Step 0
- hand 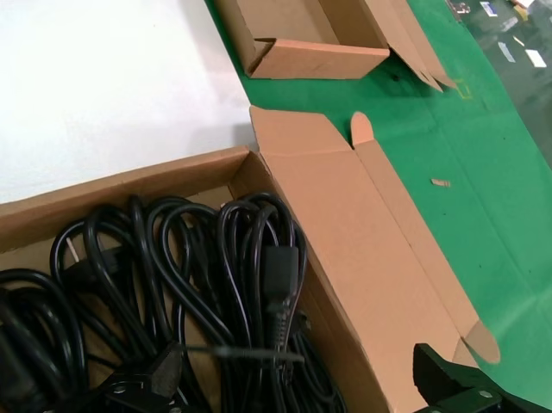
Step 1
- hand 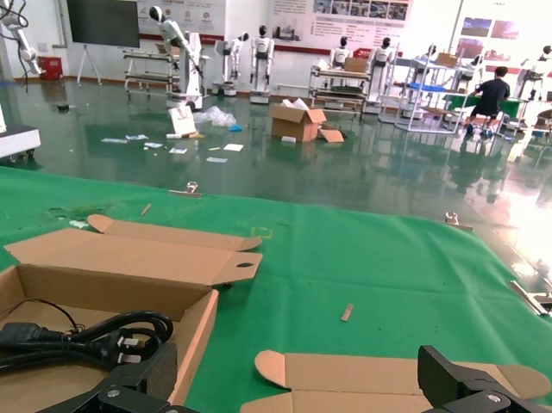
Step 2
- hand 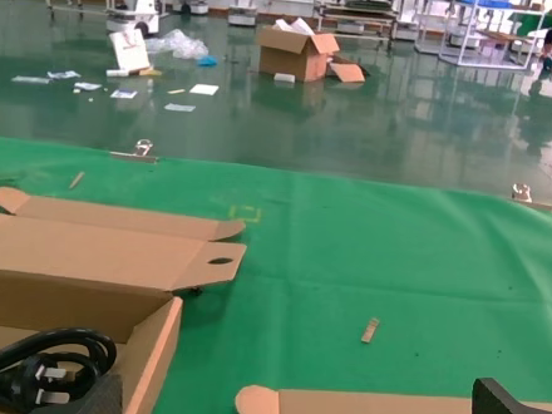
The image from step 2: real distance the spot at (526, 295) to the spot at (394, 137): 112.9 inches
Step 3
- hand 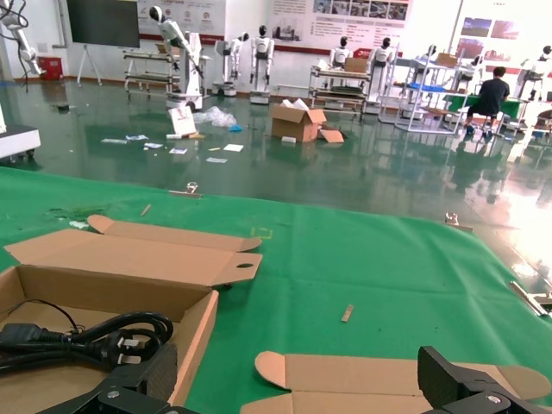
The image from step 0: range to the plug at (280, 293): 7.7 inches
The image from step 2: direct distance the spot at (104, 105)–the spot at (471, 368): 128.0 inches
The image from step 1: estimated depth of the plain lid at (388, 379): 13.8 inches
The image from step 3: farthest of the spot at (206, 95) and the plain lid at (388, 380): the spot at (206, 95)
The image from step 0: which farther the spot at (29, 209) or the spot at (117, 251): the spot at (117, 251)
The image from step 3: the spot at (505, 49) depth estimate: 185.5 inches
